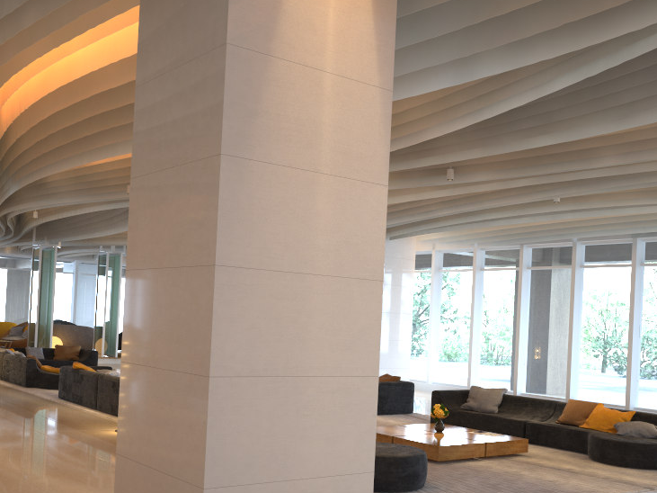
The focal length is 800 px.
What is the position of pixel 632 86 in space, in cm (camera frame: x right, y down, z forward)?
(268, -140, 712)

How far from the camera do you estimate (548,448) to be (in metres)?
10.7

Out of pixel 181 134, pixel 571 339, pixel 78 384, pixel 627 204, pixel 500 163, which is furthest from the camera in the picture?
pixel 571 339

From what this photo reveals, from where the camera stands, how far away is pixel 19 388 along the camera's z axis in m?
15.5

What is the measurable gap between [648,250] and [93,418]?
1060 centimetres

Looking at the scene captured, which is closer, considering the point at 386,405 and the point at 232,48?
the point at 232,48

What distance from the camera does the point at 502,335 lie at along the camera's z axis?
58.9ft

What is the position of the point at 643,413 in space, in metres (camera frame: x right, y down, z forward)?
(4.23, 2.23, 10.46)

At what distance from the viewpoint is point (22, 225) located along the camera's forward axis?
20.9 m

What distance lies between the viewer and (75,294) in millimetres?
30876

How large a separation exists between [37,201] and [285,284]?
11638 millimetres

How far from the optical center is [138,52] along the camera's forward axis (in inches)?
220

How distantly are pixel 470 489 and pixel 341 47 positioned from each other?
4609 millimetres

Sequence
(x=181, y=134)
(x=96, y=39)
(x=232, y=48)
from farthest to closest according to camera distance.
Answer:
(x=96, y=39) > (x=181, y=134) > (x=232, y=48)

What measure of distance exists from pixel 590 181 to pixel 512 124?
263 cm

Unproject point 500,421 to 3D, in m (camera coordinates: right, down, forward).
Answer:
(2.50, 2.55, 11.42)

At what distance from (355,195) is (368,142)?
36 cm

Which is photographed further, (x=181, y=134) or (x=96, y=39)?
(x=96, y=39)

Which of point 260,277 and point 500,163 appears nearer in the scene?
point 260,277

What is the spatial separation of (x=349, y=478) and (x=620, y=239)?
12198 mm

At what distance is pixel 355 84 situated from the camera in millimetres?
5151

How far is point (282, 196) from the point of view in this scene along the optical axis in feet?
15.7

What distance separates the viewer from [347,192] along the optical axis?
5.07m
